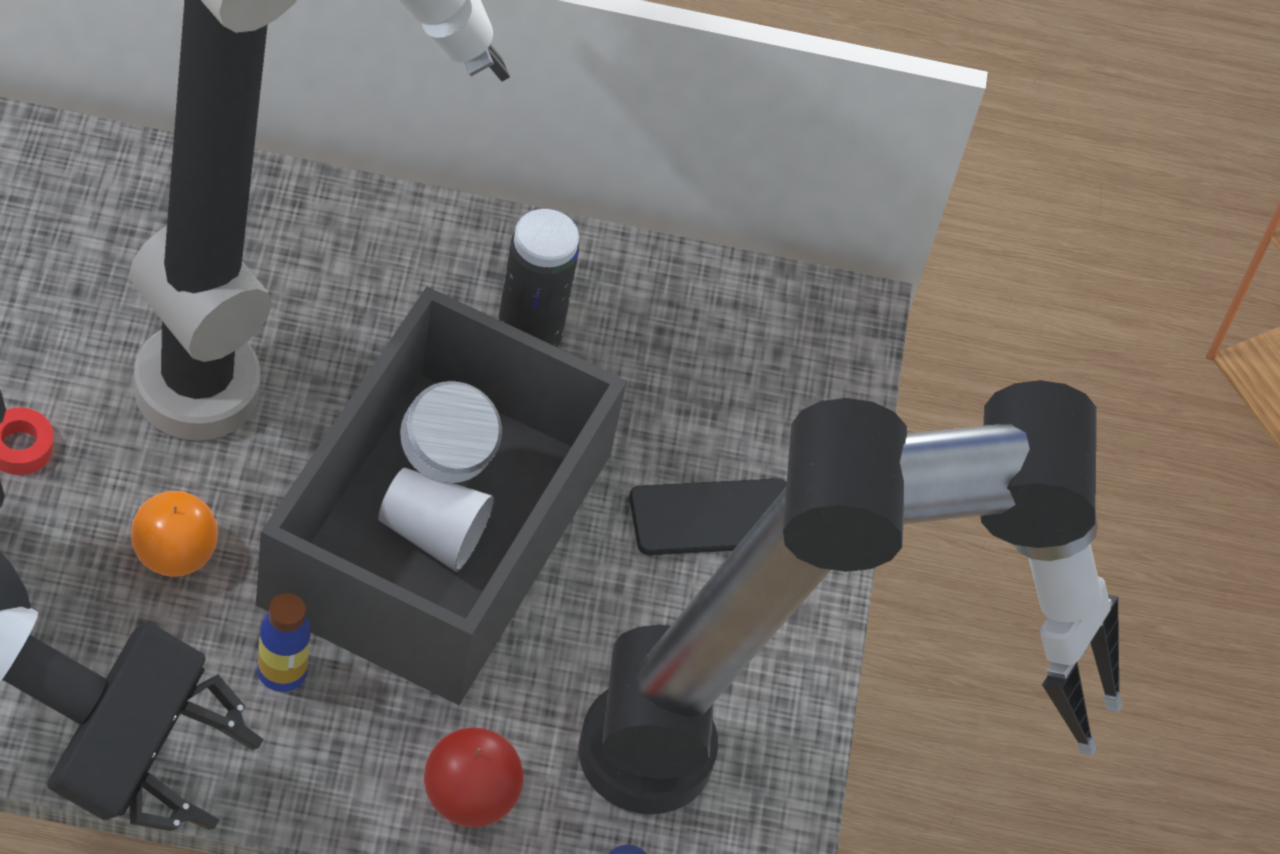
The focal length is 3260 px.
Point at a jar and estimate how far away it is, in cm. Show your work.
Pixel: (540, 274)
Edge pixels: (506, 269), (572, 281)
Size in the image = sqrt((572 - 506)^2 + (281 - 269)^2) = 67 px
True size ≈ 6.0 cm
Depth = focal length * true size / size in the image = 3260 * 6.0 / 67 = 291.9 cm
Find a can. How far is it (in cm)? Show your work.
Pixel: (451, 432)
Edge pixels: (420, 472), (481, 392)
Size in the image = sqrt((481 - 420)^2 + (472 - 392)^2) = 101 px
True size ≈ 9.0 cm
Depth = focal length * true size / size in the image = 3260 * 9.0 / 101 = 290.5 cm
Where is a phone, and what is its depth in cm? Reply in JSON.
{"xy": [699, 514], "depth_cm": 294.4}
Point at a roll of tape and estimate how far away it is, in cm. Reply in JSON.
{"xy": [31, 454], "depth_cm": 287.3}
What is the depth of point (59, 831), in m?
3.511
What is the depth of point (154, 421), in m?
2.919
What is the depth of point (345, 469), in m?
2.878
